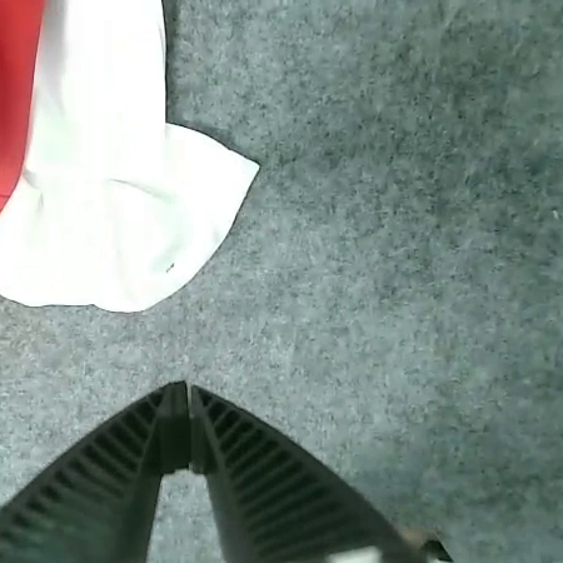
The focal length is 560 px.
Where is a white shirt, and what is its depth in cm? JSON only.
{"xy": [125, 188], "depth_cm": 20.3}
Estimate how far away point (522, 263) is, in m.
0.217
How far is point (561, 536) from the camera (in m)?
0.241
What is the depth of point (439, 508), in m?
0.240
